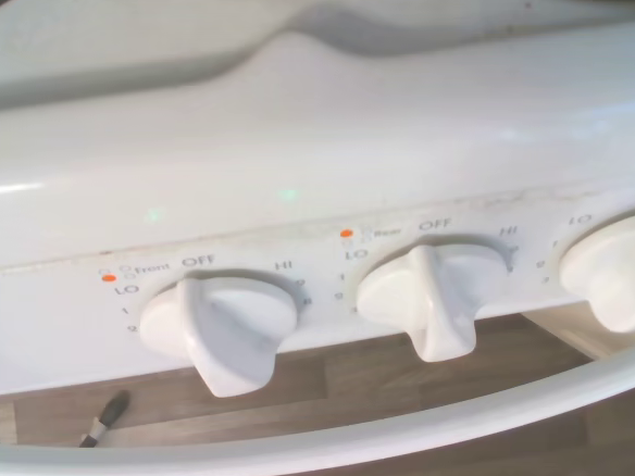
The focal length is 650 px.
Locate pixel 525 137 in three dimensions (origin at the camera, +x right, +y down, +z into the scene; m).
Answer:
(0.053, -0.025, 0.166)

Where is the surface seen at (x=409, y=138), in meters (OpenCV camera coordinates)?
(0.023, -0.025, 0.161)

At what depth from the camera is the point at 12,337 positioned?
0.212m

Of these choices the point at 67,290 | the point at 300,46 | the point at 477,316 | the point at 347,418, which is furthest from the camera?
the point at 347,418

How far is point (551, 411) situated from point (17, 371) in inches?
8.87

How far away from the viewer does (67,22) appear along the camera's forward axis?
17.2 centimetres

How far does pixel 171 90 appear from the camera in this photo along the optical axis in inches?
6.30

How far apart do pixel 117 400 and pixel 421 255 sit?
0.977 m

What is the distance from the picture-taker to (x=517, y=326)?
3.602 feet

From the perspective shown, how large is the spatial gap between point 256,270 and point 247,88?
0.197 ft

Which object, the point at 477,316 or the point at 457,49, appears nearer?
the point at 457,49

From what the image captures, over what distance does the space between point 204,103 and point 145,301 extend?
0.074m

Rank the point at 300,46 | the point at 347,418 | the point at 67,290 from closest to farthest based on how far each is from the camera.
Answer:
the point at 300,46 < the point at 67,290 < the point at 347,418

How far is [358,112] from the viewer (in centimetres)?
15.9

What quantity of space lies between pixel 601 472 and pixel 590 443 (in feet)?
0.163

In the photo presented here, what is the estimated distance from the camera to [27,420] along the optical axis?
1081mm

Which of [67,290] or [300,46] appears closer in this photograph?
[300,46]

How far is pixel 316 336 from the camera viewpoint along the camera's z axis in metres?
0.243

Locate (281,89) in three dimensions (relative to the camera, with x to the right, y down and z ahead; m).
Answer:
(-0.009, -0.036, 0.159)

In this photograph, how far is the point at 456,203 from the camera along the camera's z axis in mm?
186

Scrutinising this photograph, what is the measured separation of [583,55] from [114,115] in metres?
0.116

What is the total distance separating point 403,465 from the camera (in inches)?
42.41
